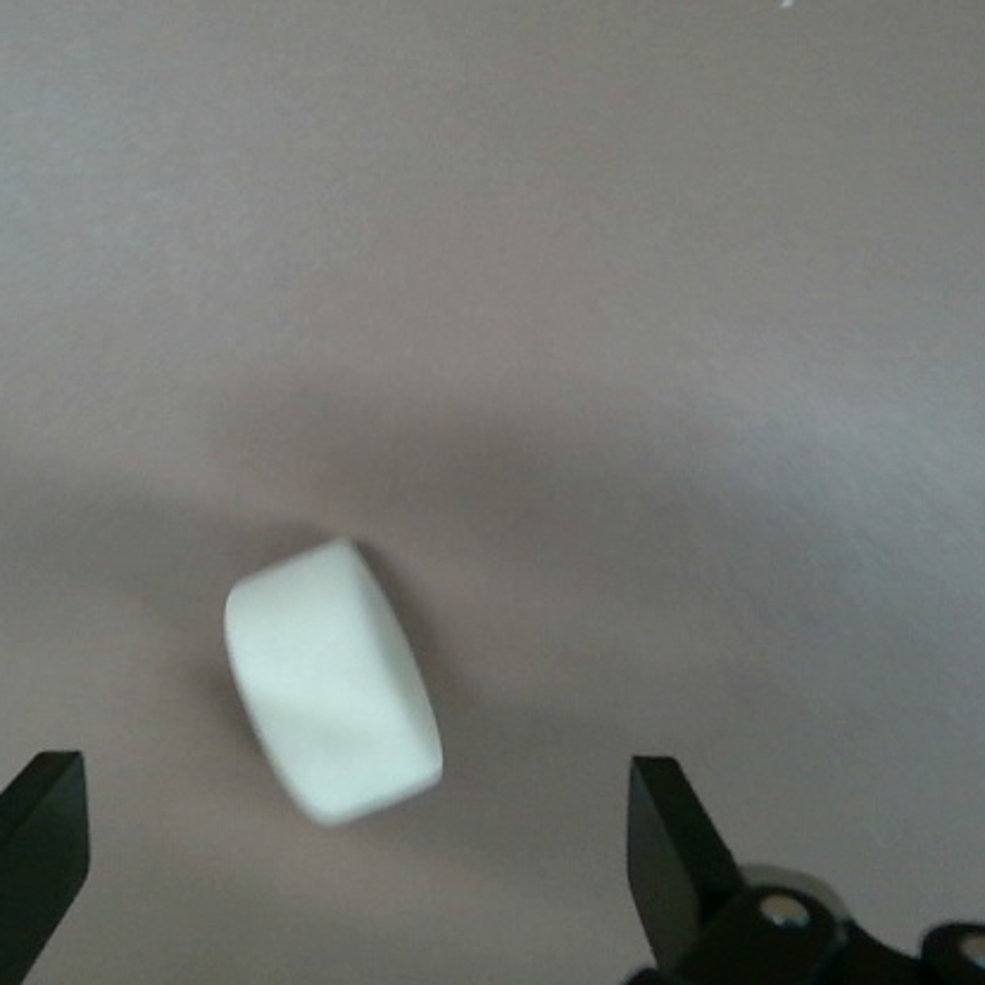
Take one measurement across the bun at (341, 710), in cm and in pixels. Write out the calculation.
True size ≈ 6.2 cm
Endpoints: (279, 565), (383, 807)
Apparent size = √((383 - 279)² + (807 - 565)²) = 263 px
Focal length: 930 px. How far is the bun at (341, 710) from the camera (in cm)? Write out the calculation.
Distance = focal length · true size / apparent size = 930 · 6.2 / 263 = 21.9 cm
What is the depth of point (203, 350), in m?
0.226
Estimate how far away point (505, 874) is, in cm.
24.9
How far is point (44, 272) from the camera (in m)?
0.221
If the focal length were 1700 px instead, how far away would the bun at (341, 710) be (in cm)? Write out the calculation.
Distance = focal length · true size / apparent size = 1700 · 6.2 / 263 = 40.1 cm
